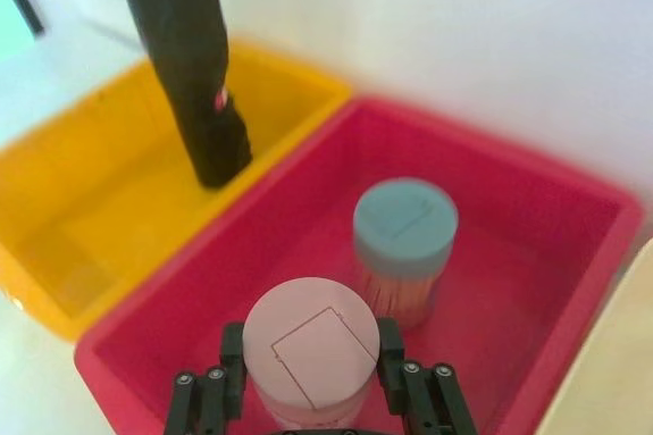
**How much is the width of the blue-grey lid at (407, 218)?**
Around 4.7 cm

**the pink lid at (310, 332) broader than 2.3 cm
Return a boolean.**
True

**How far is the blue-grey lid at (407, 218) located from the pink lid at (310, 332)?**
Around 8.1 cm

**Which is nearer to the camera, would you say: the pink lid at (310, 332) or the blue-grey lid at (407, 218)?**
The pink lid

